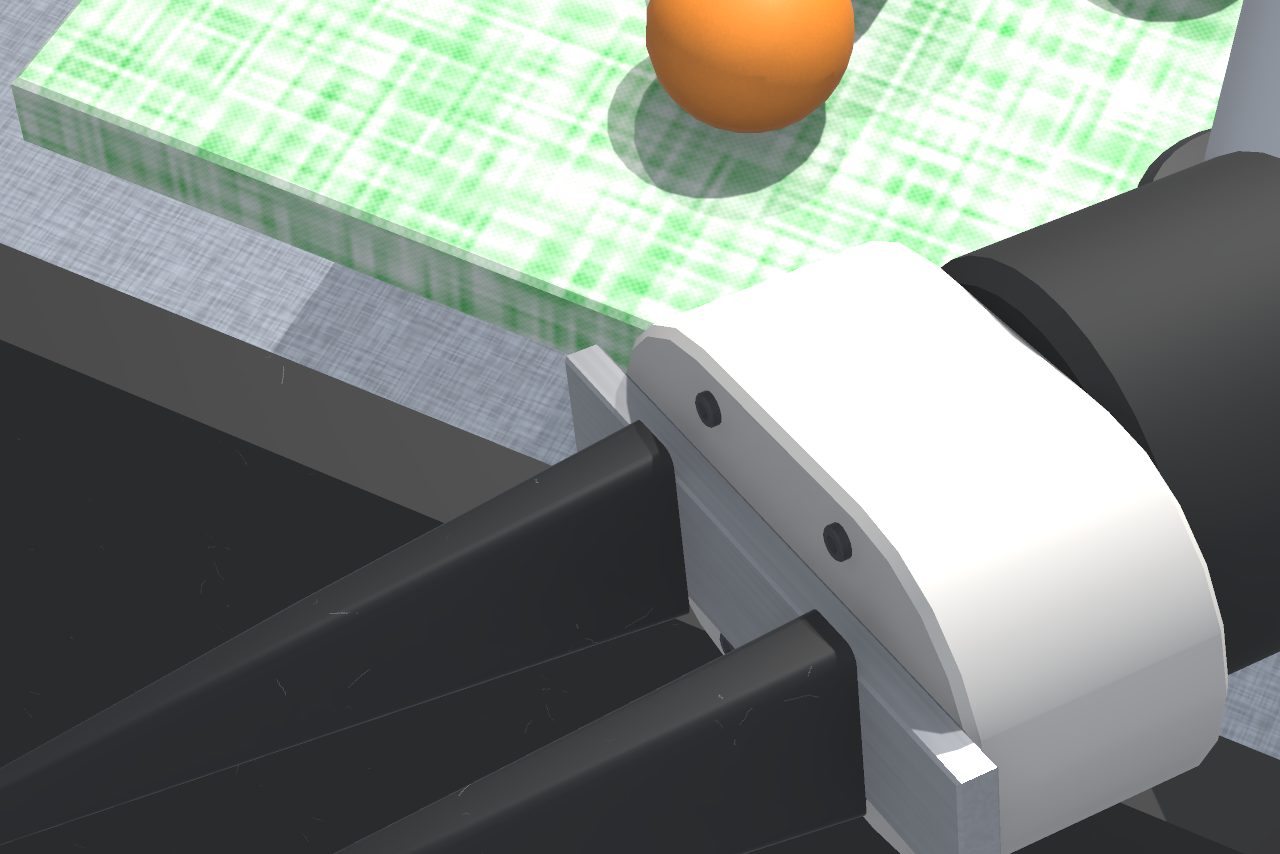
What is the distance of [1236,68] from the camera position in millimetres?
792

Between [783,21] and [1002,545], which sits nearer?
[1002,545]

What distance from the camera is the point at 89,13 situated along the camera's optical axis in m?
0.938

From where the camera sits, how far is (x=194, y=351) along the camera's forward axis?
56.5 centimetres

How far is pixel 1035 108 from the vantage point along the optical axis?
91.9cm

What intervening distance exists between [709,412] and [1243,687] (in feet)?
4.946

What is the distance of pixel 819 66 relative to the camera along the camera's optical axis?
0.878 meters

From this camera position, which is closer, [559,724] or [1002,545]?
[1002,545]

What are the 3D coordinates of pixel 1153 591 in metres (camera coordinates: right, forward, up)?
(0.064, 0.371, -0.020)

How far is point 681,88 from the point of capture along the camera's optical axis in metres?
0.885

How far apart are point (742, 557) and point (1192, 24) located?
586 millimetres

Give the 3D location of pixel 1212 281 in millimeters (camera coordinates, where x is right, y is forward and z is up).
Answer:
(76, 396, 19)

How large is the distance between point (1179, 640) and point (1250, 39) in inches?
17.14

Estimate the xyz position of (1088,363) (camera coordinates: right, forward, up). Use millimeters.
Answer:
(58, 388, 8)

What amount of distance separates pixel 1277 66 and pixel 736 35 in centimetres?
16.8

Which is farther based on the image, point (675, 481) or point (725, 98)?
point (725, 98)

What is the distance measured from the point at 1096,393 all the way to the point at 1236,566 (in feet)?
0.097

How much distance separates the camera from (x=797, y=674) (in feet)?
1.213

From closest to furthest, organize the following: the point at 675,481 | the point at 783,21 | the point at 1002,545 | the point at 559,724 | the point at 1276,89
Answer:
the point at 1002,545
the point at 675,481
the point at 559,724
the point at 1276,89
the point at 783,21

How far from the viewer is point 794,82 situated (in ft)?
2.873

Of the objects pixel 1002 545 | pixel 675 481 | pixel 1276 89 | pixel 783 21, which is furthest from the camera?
pixel 783 21

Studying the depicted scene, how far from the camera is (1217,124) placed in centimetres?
81.5

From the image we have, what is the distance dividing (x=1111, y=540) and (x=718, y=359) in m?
0.060
